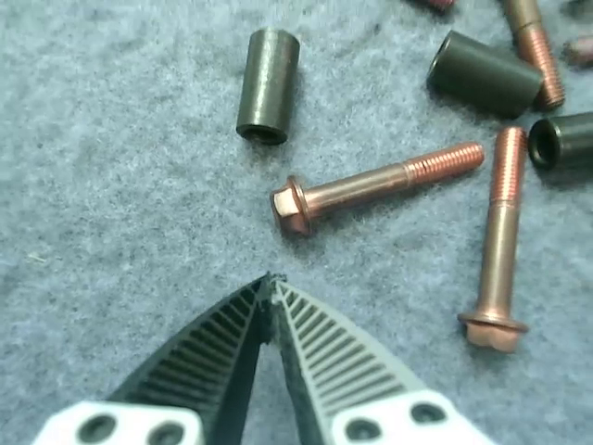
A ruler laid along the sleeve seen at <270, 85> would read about 3.7 cm.
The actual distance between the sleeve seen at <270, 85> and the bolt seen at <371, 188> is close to 4.7 cm.
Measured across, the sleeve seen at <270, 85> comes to 1.7 cm.
